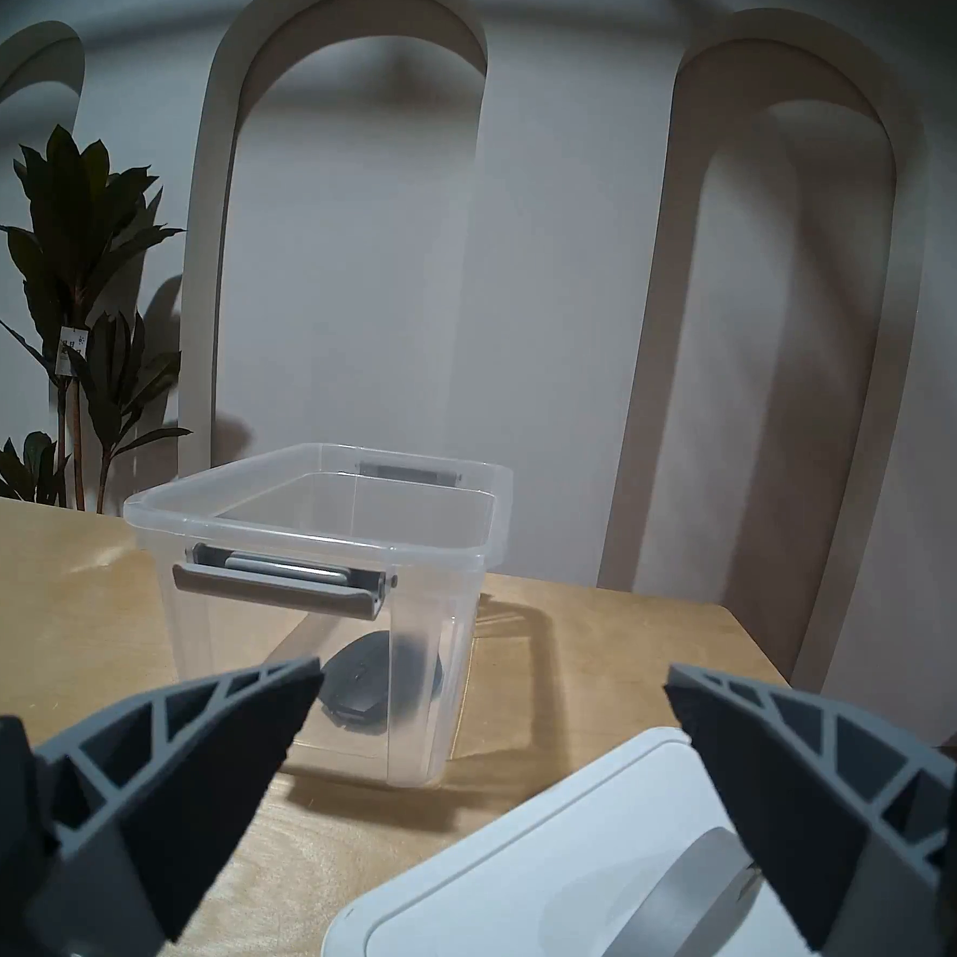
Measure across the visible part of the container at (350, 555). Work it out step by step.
Physical size ≈ 16.5 cm
Edges: (161, 590), (472, 628)
Apparent size = sqrt((472 - 161)^2 + (628 - 590)^2) = 313 px
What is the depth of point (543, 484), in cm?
149.7
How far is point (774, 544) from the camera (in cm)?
170.6
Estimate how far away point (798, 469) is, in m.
1.65
